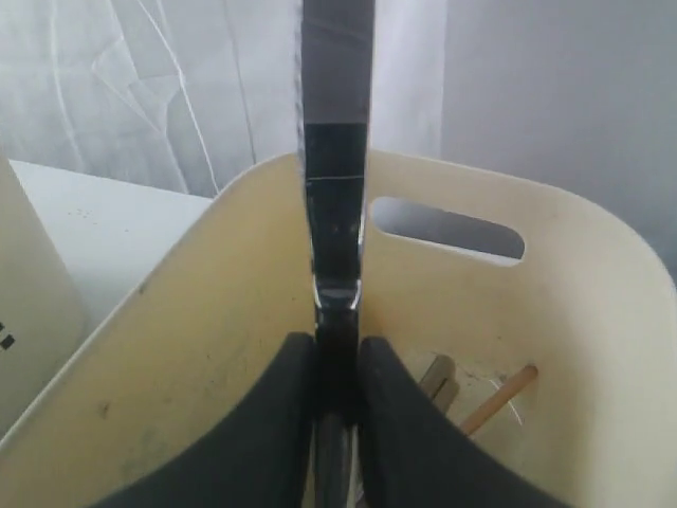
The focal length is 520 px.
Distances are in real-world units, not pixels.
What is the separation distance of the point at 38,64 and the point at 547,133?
444 mm

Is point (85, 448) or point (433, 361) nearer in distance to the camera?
point (85, 448)

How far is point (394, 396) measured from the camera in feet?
0.292

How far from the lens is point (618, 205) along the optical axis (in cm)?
37.0

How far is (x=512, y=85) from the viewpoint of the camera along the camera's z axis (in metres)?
0.334

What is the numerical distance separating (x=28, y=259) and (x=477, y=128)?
0.944 ft

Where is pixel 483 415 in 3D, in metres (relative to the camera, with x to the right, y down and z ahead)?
(0.077, 0.095, 0.275)

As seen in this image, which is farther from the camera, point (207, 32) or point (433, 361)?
point (207, 32)

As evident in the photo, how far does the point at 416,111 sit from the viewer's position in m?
0.369

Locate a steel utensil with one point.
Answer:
[336, 212]

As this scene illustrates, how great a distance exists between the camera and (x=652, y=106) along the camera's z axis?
0.318m

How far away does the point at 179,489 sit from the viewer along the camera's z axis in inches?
2.42

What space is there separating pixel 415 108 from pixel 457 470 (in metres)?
0.326

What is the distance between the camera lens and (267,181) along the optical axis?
235 mm

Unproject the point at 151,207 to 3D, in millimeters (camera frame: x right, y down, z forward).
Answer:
(-153, -21, 433)

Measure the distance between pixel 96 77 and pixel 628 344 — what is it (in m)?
0.458

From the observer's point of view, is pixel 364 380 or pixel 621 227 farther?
pixel 621 227

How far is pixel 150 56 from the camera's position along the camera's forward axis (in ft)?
1.397
